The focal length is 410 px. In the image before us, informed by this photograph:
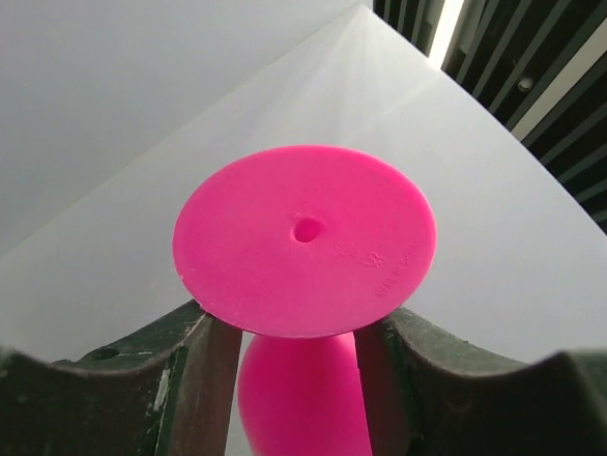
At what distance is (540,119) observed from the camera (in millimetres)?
2646

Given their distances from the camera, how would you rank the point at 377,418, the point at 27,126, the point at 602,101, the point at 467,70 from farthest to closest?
1. the point at 467,70
2. the point at 602,101
3. the point at 27,126
4. the point at 377,418

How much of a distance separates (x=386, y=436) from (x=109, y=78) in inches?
26.86

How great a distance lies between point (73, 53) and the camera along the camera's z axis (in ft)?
1.84

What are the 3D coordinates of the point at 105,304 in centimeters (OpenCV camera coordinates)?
(-36.1, 13.9, 73.0)

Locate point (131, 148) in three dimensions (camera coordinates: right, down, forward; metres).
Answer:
(-0.328, -0.151, 0.769)

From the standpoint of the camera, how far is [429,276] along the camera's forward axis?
2.111 feet

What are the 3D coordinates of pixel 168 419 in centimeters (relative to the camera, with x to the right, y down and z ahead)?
(-2.4, 3.4, 7.0)

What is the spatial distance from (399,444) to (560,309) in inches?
25.74

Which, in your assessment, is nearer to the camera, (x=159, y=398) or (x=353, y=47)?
(x=159, y=398)

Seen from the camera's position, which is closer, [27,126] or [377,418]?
[377,418]

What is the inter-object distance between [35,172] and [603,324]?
0.94 m

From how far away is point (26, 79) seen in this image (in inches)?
21.70

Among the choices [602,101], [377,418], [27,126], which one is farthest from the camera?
[602,101]

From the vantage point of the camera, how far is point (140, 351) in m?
0.08

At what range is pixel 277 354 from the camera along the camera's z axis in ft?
0.49

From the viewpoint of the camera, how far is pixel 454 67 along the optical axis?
2906mm

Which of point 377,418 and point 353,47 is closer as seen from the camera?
point 377,418

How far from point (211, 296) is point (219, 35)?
0.69m

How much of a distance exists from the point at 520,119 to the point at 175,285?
111.96 inches

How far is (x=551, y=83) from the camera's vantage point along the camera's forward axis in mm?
2317

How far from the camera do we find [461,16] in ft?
7.96

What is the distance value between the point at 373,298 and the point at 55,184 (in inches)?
31.23
